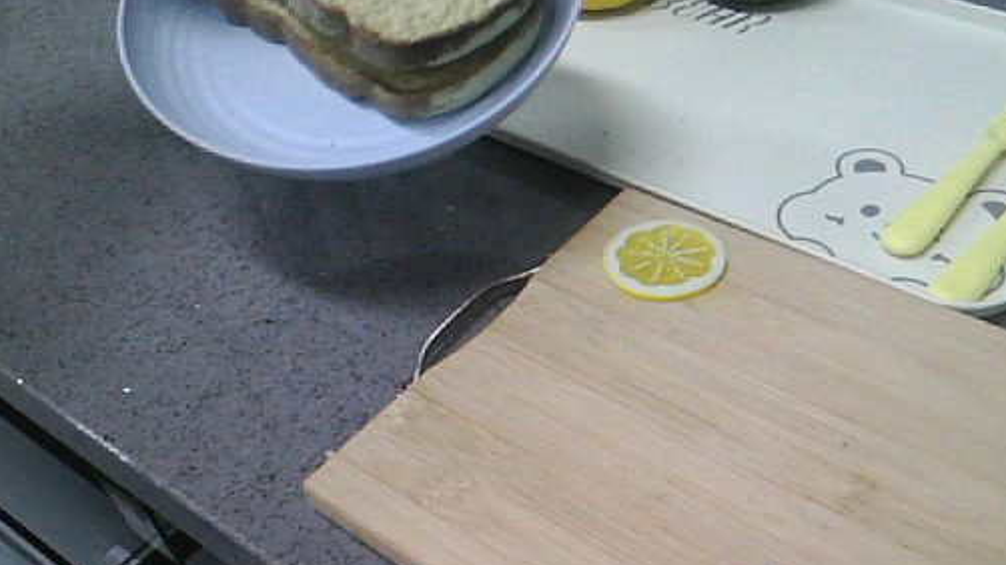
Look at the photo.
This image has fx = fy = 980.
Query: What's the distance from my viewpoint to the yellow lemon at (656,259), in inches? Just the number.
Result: 18.6
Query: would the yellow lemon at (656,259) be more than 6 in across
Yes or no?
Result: no
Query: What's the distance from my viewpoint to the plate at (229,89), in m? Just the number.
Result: 0.494
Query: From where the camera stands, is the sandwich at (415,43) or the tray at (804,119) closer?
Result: sandwich
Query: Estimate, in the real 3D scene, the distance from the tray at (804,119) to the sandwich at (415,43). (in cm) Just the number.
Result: 24.5
